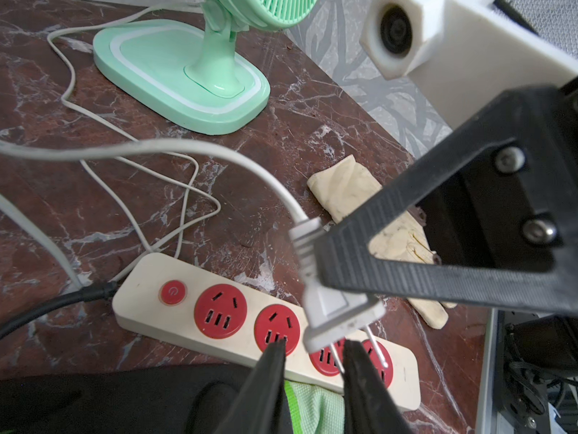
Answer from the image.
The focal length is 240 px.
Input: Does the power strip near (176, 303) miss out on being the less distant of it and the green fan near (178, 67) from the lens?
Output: no
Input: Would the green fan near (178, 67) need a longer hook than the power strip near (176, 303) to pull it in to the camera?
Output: yes
